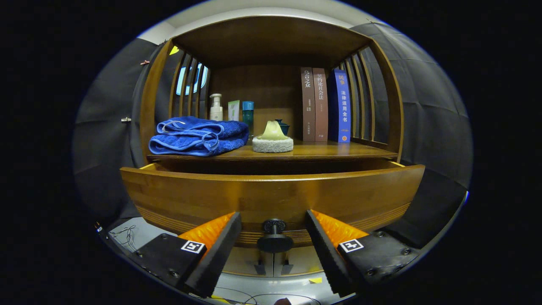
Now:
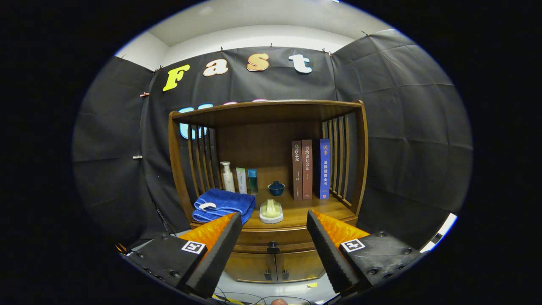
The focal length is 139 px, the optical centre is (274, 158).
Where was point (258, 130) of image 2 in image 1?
[260, 69]
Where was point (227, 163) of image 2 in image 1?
[217, 95]
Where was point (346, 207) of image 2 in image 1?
[378, 148]
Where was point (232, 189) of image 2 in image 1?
hidden
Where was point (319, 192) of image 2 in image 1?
[337, 132]
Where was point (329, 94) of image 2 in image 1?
hidden
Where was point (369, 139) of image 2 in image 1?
[380, 103]
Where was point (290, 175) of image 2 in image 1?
[296, 120]
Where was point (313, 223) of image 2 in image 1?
on the gripper
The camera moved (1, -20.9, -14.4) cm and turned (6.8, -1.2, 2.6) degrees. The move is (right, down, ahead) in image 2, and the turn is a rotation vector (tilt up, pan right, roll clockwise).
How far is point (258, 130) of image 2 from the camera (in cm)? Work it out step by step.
Same point in image 1: (260, 69)
Lens distortion: too large to triangulate
Depth by eye: about 65.7 cm
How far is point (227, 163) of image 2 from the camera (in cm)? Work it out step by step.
Same point in image 1: (217, 95)
Lens distortion: too large to triangulate
Depth by eye: about 56.5 cm
